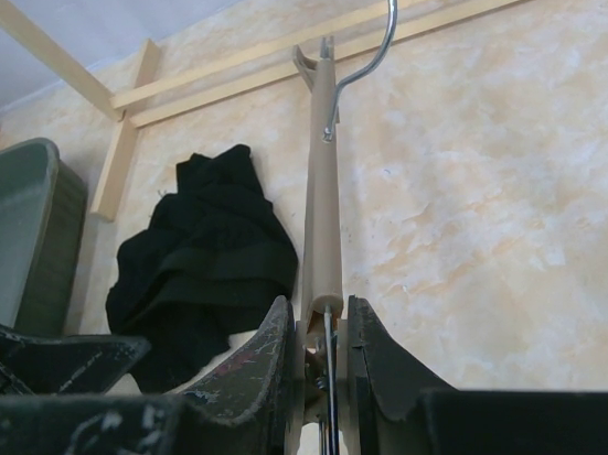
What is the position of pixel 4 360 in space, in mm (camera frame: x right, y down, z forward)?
(-188, 85, 312)

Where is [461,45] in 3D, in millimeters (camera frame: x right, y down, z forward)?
(146, -167, 432)

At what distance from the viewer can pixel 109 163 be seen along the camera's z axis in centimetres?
55.3

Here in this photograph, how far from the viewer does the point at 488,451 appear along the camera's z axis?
0.101 feet

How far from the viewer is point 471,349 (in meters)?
0.303

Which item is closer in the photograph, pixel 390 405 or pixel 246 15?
pixel 390 405

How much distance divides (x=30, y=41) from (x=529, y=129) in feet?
1.542

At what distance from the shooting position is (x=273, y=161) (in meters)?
0.470

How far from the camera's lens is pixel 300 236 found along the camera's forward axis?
1.350 feet

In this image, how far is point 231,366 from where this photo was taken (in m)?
0.091

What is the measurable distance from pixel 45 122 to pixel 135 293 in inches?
16.46

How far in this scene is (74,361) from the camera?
341 millimetres

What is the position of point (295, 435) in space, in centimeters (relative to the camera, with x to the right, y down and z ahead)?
(-0.2, 4.5, 10.1)

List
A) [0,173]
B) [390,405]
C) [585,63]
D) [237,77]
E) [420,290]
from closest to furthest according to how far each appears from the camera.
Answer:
[390,405]
[420,290]
[585,63]
[237,77]
[0,173]

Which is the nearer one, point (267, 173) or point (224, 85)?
point (267, 173)

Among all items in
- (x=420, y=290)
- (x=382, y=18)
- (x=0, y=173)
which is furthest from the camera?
(x=0, y=173)

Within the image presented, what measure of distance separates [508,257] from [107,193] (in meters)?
0.421

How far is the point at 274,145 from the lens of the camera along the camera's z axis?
481mm

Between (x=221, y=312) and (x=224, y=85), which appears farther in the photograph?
(x=224, y=85)

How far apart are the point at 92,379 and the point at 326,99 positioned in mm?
258

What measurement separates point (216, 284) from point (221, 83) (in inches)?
10.98

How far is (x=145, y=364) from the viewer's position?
393 millimetres

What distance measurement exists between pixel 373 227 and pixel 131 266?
228mm
